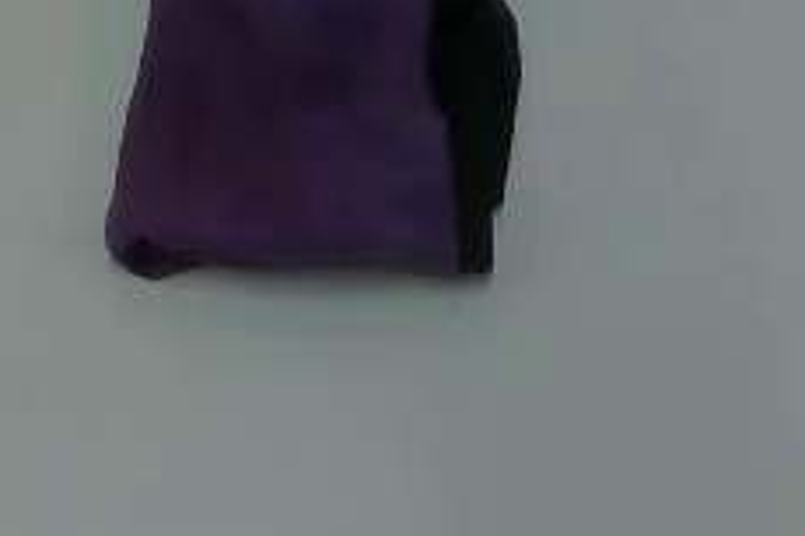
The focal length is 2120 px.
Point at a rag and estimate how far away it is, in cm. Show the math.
Location: (302, 103)
Opposite edges: (138, 75), (519, 75)
Size in the image = 519 - 138 = 381 px
Real size ≈ 10.5 cm
Distance from the camera = focal length * real size / size in the image = 2120 * 10.5 / 381 = 58.4 cm
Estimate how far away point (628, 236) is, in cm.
56.9
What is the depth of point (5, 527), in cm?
52.7
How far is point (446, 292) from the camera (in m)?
0.561
